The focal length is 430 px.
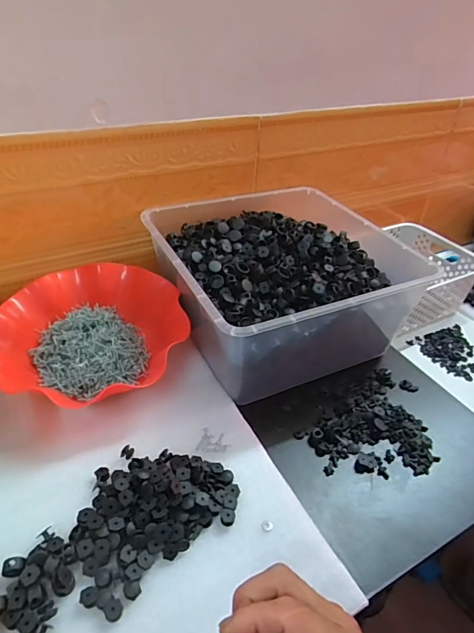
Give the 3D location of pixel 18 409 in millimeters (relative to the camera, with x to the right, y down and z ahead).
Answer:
(-249, 105, 485)

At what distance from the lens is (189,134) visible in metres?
0.59

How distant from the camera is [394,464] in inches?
18.24

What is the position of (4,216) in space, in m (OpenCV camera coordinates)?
(-0.288, -0.124, 0.527)

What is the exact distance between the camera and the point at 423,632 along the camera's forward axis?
104.8cm

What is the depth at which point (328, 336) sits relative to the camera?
49.0 centimetres

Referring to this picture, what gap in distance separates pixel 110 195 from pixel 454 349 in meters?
0.65

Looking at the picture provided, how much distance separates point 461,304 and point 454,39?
1.889 ft

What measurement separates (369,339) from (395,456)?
14.9 cm

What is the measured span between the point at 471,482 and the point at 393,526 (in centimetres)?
11.1

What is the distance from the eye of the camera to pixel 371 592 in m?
0.36

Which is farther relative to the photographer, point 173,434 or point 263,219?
point 263,219

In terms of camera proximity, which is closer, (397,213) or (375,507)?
(375,507)

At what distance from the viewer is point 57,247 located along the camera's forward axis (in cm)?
58.4

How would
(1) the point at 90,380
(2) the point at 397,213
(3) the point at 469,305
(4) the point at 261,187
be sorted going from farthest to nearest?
(2) the point at 397,213, (3) the point at 469,305, (4) the point at 261,187, (1) the point at 90,380

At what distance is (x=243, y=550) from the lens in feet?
1.24

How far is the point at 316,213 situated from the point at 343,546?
49.2 cm

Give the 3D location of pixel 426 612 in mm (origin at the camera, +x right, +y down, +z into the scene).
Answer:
(473, 737, 1062)

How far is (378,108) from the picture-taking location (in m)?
0.68

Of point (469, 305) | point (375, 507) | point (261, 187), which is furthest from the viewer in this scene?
point (469, 305)

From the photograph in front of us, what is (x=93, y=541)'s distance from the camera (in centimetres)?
36.1

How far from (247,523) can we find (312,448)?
0.387 ft

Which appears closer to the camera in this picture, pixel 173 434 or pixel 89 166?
pixel 173 434
